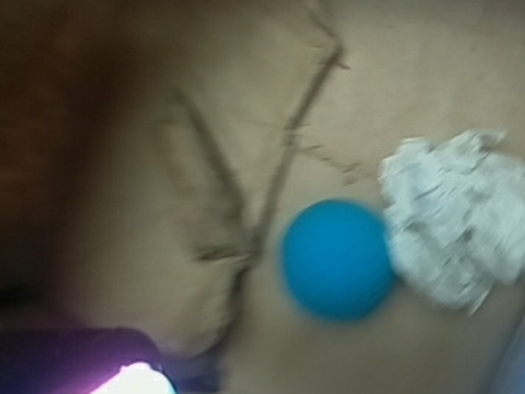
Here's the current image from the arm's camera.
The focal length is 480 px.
How far back from the lens is the ball located at <338, 270> (millimetres)?
~153mm
I'd like to know the width of the ball located at <338, 270>. Give it in millimetres.
~35mm
